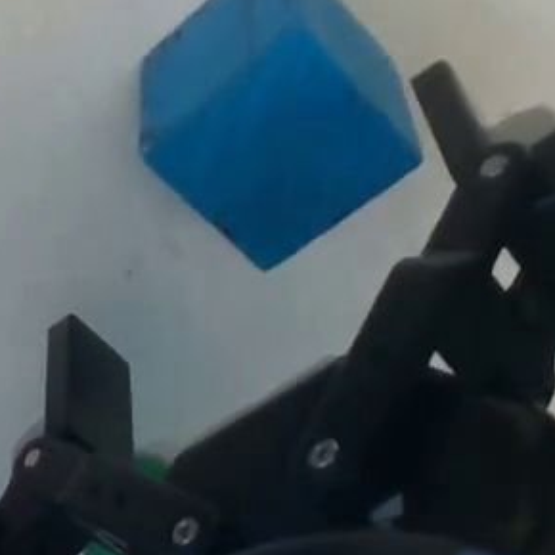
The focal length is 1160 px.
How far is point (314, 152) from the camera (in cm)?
27.3
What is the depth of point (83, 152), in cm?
33.3
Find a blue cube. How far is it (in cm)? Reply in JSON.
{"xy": [276, 100], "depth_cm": 26.4}
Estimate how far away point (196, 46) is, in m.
0.287
